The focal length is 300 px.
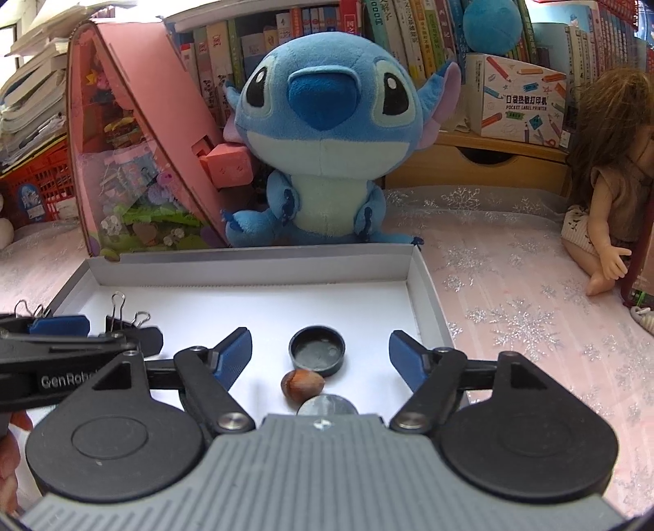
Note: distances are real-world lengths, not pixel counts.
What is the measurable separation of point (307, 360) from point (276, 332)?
0.116 feet

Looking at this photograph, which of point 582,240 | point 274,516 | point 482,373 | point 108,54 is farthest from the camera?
point 582,240

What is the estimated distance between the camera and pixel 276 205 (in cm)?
23.6

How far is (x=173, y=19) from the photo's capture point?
0.24 meters

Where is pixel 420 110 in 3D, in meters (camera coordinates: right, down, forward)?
(0.076, -0.116, 0.209)

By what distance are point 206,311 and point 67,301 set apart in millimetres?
144

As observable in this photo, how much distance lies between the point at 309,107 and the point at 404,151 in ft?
0.27

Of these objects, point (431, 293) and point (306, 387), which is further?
point (431, 293)

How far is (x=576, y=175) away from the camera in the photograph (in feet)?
0.82

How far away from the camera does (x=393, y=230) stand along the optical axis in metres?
0.28

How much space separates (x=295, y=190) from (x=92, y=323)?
0.695ft

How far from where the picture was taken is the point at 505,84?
9.70 inches

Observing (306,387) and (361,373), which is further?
(361,373)

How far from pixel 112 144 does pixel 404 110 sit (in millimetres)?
257

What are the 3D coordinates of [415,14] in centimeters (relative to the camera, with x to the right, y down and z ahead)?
(10.9, -29.0, 25.9)

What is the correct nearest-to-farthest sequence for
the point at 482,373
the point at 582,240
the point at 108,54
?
the point at 482,373
the point at 108,54
the point at 582,240

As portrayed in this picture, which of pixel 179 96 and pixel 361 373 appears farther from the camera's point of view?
pixel 179 96

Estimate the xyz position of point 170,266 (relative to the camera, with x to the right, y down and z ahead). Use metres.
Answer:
(-0.127, 0.006, 0.231)

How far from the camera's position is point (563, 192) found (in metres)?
0.28

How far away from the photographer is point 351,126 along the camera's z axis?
0.615 feet

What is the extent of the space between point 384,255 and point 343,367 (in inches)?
3.47

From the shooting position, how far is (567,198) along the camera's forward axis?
0.28m

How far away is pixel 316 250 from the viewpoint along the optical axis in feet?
0.74
